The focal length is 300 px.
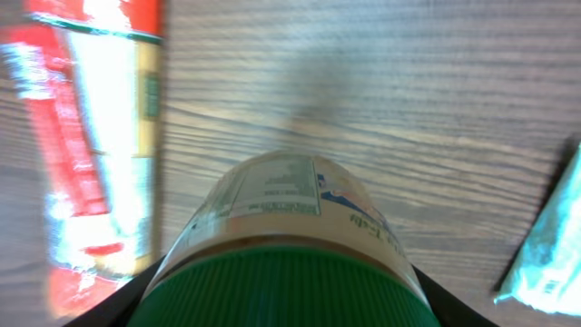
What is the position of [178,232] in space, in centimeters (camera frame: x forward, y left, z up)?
(25.0, 9.3, -6.0)

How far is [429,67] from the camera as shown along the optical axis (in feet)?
0.652

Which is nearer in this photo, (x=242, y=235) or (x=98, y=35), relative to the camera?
(x=242, y=235)

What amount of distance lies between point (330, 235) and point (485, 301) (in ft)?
0.811

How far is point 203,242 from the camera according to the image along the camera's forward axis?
0.065 metres

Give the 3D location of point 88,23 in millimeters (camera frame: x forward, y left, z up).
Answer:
(180, 123, 86)

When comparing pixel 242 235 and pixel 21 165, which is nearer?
pixel 242 235

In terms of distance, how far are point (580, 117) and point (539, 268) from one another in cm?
10.6

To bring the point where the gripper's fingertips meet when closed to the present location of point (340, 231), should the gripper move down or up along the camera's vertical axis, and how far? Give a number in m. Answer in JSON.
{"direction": "up", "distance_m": 0.019}

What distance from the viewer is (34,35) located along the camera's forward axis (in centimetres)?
18.1

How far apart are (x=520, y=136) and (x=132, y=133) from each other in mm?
270

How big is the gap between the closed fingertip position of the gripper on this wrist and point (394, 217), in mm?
156

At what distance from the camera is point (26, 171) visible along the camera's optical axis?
0.252 meters

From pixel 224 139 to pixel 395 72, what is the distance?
0.132m

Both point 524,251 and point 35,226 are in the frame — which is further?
point 35,226

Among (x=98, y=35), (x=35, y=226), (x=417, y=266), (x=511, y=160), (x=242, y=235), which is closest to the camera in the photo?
(x=242, y=235)

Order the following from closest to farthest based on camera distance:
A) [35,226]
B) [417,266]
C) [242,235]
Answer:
1. [242,235]
2. [417,266]
3. [35,226]

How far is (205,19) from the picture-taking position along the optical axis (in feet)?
0.678

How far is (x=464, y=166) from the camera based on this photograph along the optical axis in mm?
212

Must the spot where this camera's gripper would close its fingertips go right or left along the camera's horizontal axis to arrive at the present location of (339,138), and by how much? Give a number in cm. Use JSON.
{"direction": "right", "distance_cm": 3.8}

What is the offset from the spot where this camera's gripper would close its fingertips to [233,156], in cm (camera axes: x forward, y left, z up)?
(13.4, 4.2, 3.9)

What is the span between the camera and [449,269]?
23.2 centimetres

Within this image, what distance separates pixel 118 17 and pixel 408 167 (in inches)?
8.61

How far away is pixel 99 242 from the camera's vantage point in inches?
8.77

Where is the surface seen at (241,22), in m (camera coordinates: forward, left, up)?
(0.205, 0.032, 0.098)

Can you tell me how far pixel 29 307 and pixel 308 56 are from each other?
356 mm

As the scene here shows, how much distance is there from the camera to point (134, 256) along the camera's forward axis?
9.06 inches
